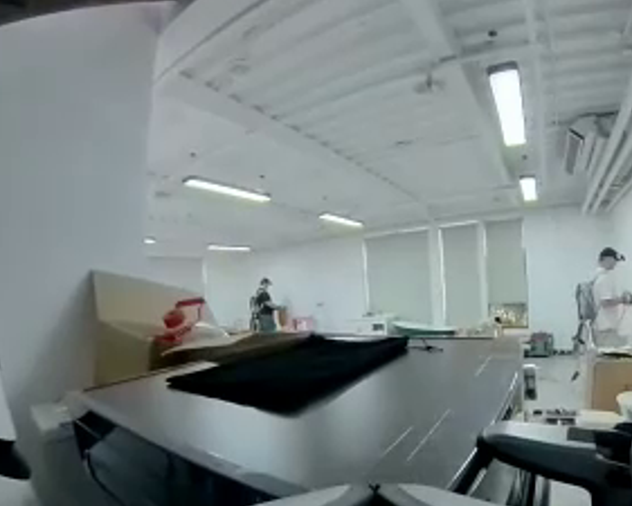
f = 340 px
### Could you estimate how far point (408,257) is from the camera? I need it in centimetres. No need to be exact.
476 centimetres

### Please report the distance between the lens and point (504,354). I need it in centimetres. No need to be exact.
45 centimetres

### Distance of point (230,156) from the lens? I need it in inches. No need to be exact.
149 inches

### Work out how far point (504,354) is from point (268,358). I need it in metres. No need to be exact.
0.39 metres

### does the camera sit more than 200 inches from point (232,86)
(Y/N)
N

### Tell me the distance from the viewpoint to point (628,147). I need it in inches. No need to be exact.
92 inches

